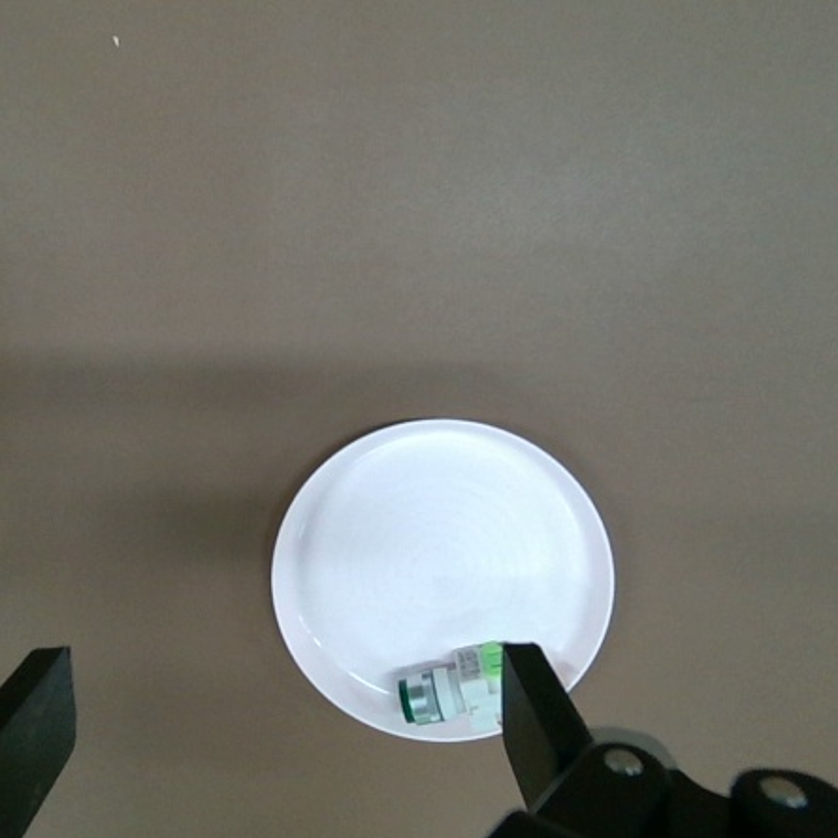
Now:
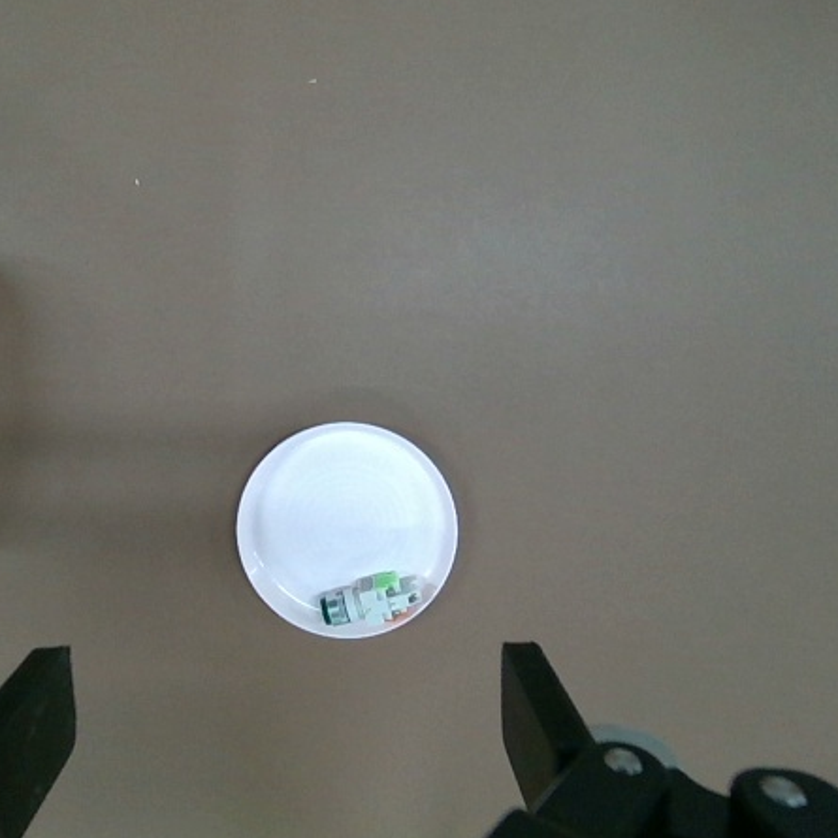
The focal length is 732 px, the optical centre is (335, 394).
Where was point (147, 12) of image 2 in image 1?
out of view
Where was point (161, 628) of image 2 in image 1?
[161, 712]
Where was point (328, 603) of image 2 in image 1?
[410, 690]
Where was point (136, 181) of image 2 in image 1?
[114, 39]
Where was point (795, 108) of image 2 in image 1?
out of view
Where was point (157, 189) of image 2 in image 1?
[146, 50]
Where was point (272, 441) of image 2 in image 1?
[326, 443]
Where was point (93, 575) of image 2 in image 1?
[62, 635]
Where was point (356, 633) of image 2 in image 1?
[453, 735]
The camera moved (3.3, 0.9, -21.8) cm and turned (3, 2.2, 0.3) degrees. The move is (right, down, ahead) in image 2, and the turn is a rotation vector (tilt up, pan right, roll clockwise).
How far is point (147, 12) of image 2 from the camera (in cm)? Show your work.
Match in image 1: out of view, so can't triangulate
Estimated depth ~ 59.6 cm
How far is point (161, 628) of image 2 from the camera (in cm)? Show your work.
Match in image 1: (161, 712)
Lens distortion: small
Without the rotation = (161, 712) rotated by (-3, -2.2, -0.3) degrees = (128, 763)
Parallax in y = 763 - 628 = 135 px
Pixels from centre = 763 - 394 = 369 px
Depth = (focal length * move down - pixels from centre * move ahead) / parallax = (732 * 0.9 - 369 * (-21.8)) / 135 = (658.8 - (-8044.2)) / 135 = 8703 / 135 = 64.5 cm
